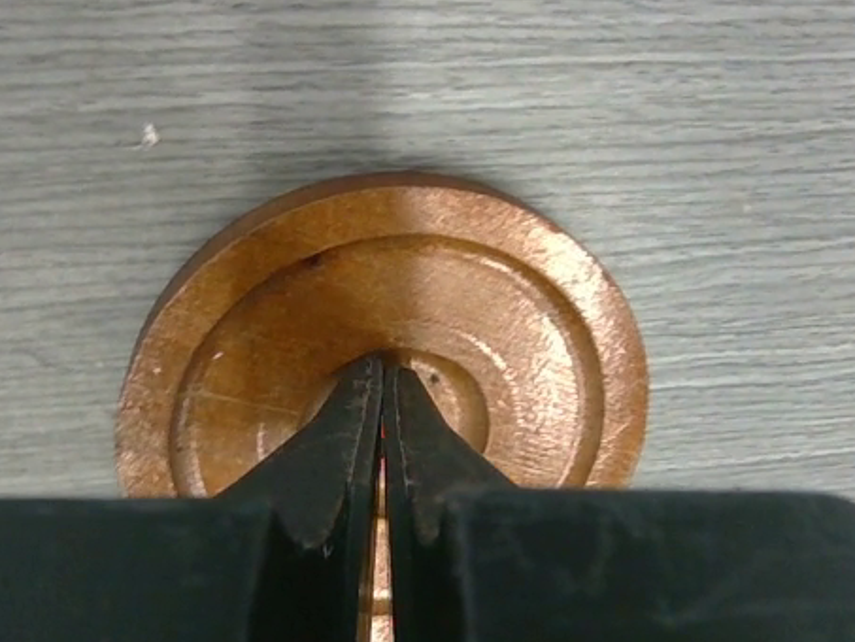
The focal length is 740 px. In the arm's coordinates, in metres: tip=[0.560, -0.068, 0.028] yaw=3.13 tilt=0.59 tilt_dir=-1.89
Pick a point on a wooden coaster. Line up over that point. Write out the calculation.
Wooden coaster: pixel (433, 269)
Going straight down, the gripper lands at: (374, 364)
Error right in the picture: about 0.010 m
Error up in the picture: about 0.022 m
Picture right, in the arm's axes = (cos(yaw), sin(yaw)) = (cos(3.13), sin(3.13)) = (-1.000, 0.012)
Picture up, in the arm's axes = (-sin(yaw), cos(yaw)) = (-0.012, -1.000)
Move = error right * picture right + error up * picture up = 0.010 * (-1.000, 0.012) + 0.022 * (-0.012, -1.000) = (-0.010, -0.022) m
Goal = tip + move = (0.560, -0.068) + (-0.010, -0.022) = (0.550, -0.090) m
Distance to move = sqrt((-0.010)^2 + (-0.022)^2) = 0.024 m
Lined up before moving (within 0.02 m)? 0.024 >= 0.02, so no
